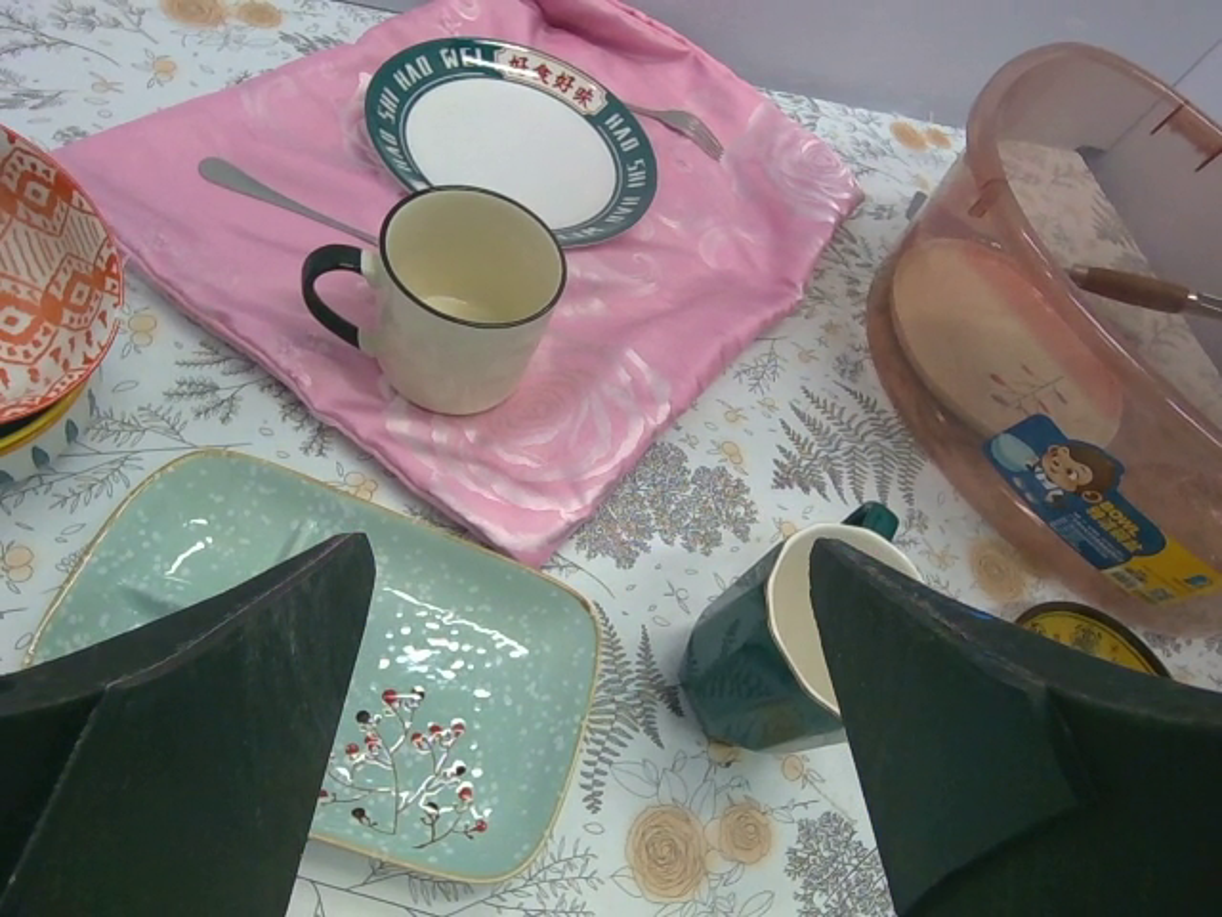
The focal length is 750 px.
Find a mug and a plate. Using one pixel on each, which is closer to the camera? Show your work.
Mug: at (464, 272), depth ≈ 39.7 cm
Plate: at (482, 113), depth ≈ 52.2 cm
Depths: 39.7 < 52.2
Answer: mug
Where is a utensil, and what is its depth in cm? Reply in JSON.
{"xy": [218, 170], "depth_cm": 43.5}
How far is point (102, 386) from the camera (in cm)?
35.8
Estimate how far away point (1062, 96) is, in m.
0.54
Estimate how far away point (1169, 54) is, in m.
0.74
